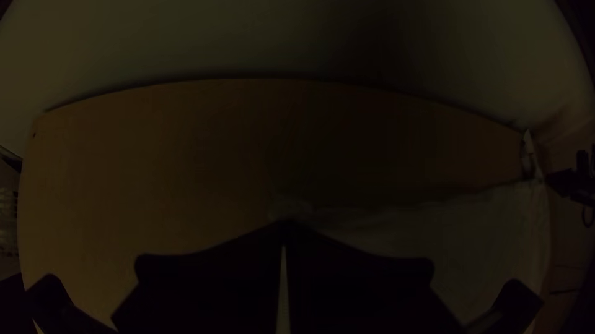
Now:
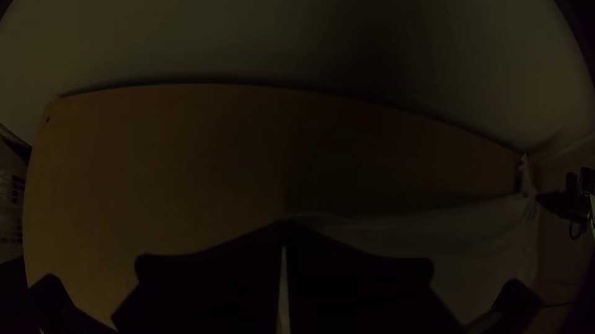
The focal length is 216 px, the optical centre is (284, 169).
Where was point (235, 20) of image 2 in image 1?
[183, 13]
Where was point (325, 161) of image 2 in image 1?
[292, 153]
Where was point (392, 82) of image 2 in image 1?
[372, 60]
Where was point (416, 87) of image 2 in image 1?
[401, 64]
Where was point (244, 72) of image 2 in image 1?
[206, 66]
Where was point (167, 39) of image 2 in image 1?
[124, 44]
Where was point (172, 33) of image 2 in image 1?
[128, 36]
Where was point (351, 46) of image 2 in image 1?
[315, 22]
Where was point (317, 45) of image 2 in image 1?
[276, 26]
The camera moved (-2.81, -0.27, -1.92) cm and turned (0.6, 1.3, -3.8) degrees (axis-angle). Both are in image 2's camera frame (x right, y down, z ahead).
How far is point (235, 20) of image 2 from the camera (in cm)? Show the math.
Match in image 1: (183, 13)
Lens distortion: too large to triangulate
Depth by eye ≈ 12.1 cm
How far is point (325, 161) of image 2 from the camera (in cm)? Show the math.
Match in image 1: (292, 153)
Lens distortion: small
Without the rotation = (292, 153) rotated by (-0.6, -1.3, 3.8) degrees = (288, 156)
Parallax in x = 288 − 325 = -37 px
Pixels from centre = 288 − 284 = 4 px
Depth = (focal length × move right − pixels from centre × move ahead) ÷ parallax = (216 × (-2.81) − 4 × (-1.92)) ÷ (-37) = (-606.96 − (-7.68)) ÷ (-37) = -599.28 ÷ (-37) = 16.2 cm
